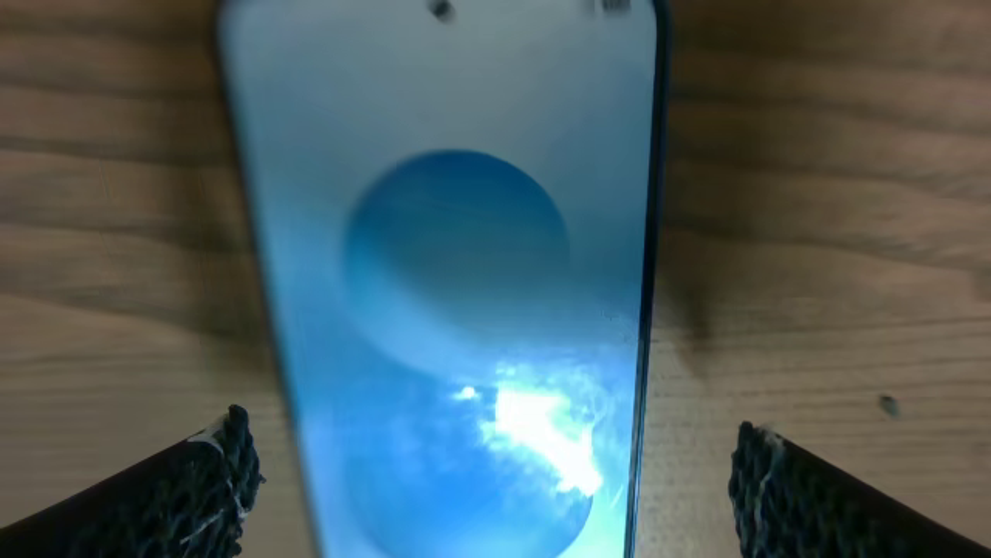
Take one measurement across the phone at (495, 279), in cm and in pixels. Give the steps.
Actual size: about 7.9 cm
Edge pixels: (265, 279), (652, 279)
Size in the image = 652 - 265 = 387 px
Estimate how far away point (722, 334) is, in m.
0.111
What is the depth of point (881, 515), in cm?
6.5
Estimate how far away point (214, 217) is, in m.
0.097
